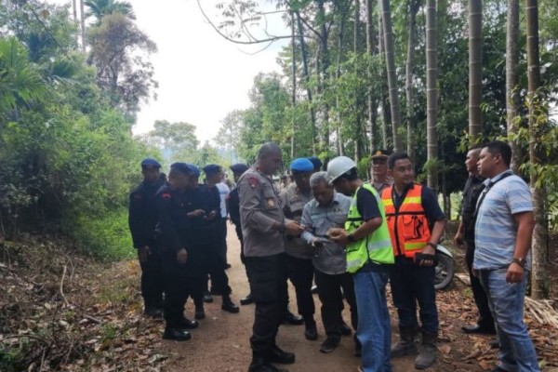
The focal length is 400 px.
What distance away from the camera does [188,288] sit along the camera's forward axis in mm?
4559

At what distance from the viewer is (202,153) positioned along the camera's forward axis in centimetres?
3947

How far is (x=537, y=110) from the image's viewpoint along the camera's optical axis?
4168 millimetres

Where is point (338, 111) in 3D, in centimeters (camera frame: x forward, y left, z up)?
(995, -150, 188)

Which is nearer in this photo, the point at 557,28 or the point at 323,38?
the point at 557,28

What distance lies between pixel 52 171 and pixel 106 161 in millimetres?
2856

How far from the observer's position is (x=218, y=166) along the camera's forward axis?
6305 millimetres

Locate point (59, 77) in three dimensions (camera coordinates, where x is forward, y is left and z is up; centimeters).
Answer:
(980, 541, 267)

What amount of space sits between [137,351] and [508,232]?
362 centimetres

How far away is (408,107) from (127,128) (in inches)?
688

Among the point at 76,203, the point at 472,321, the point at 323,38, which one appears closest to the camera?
the point at 472,321

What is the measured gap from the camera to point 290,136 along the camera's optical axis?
16969 millimetres

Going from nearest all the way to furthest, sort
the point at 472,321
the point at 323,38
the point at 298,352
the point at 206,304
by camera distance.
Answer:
1. the point at 298,352
2. the point at 472,321
3. the point at 206,304
4. the point at 323,38

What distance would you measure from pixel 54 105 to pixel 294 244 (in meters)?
7.74

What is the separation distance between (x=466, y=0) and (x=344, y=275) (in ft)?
29.3

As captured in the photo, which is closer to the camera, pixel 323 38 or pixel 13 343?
pixel 13 343

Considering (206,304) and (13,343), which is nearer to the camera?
(13,343)

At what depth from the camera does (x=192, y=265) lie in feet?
15.4

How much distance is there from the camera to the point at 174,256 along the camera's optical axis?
4.46 meters

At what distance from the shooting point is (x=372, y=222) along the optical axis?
2.99 meters

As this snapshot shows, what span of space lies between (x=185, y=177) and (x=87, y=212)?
658 cm

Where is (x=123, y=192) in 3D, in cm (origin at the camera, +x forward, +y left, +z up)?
(1462, 573, -22)

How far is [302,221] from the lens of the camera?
392cm
